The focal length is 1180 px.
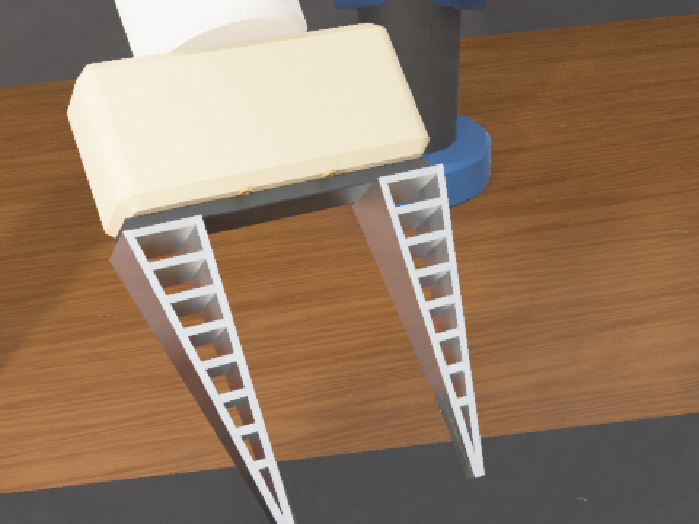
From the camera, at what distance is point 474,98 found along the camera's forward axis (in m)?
1.04

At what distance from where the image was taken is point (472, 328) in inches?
27.94

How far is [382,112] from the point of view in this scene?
448 mm

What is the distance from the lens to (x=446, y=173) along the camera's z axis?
0.83 metres

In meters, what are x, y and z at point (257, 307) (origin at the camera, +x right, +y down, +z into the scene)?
(-0.058, 0.029, 0.733)

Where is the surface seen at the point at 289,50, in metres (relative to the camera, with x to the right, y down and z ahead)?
(-0.023, -0.079, 0.443)

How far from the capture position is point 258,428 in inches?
15.73

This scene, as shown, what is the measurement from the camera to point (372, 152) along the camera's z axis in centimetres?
44.2

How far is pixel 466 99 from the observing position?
3.393 ft

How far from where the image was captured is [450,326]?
44.5cm

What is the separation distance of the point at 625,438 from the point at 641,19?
0.71 m

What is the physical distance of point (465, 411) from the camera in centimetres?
43.5

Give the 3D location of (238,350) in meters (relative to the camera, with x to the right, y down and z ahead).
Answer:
(-0.038, 0.030, 0.404)
